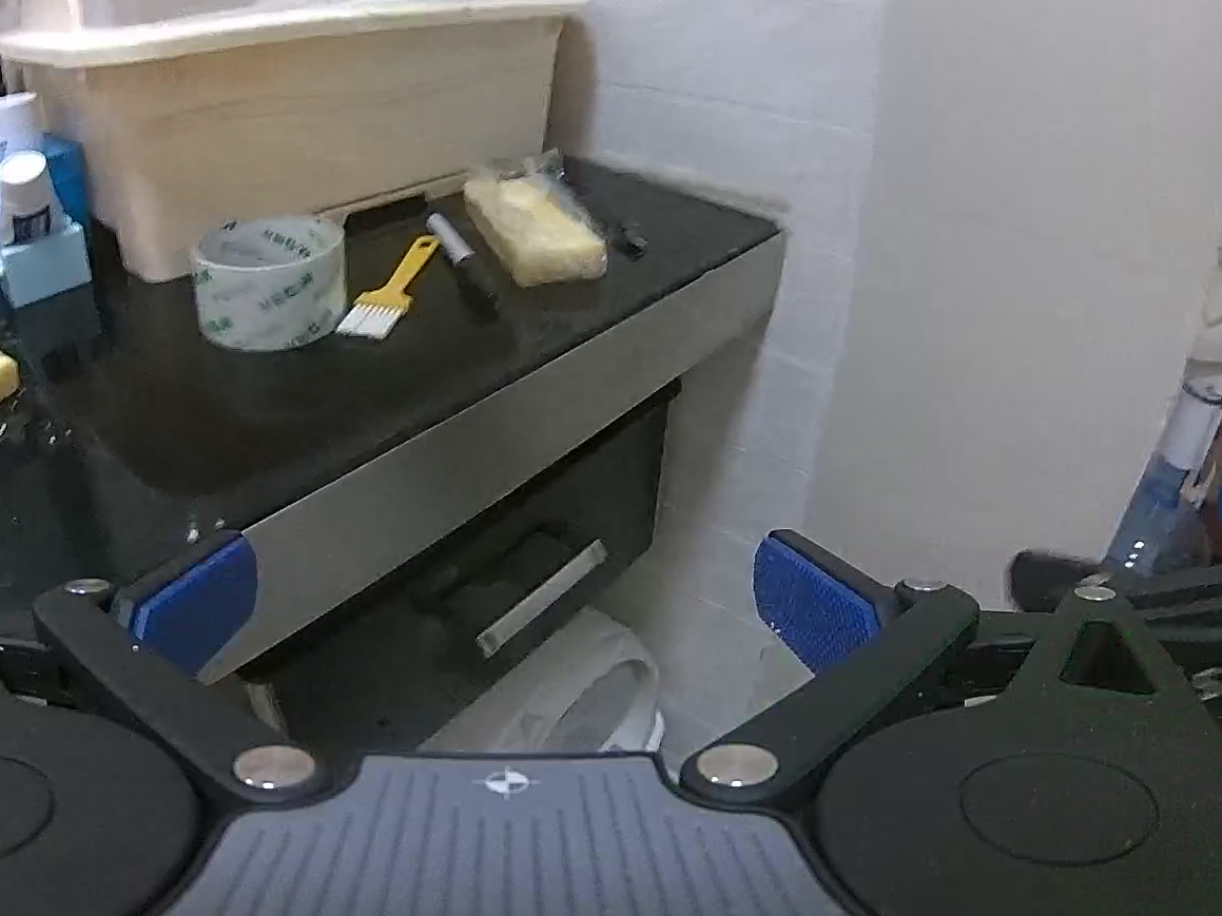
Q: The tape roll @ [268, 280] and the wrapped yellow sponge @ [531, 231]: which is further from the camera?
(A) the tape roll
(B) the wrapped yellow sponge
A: B
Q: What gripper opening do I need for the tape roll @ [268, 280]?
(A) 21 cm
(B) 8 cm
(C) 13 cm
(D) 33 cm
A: B
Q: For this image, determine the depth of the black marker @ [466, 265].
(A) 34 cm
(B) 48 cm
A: B
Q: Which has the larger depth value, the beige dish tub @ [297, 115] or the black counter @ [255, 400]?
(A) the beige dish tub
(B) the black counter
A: A
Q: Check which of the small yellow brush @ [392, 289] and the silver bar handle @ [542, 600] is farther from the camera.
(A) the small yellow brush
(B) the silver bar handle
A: B
